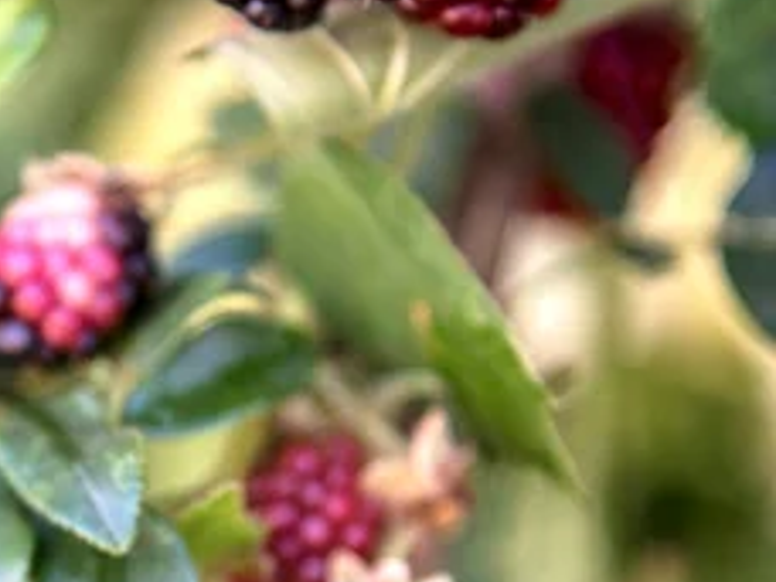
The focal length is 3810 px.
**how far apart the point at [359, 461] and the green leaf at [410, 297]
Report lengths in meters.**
Around 0.020 m.

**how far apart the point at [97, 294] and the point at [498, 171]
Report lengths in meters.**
Around 0.081 m.

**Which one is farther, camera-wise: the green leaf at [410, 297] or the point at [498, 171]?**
The point at [498, 171], by depth.

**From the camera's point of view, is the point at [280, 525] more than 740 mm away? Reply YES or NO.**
NO

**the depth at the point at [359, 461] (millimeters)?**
Somewhere near 344 mm.

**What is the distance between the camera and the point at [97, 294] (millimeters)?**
331 mm, roughly.

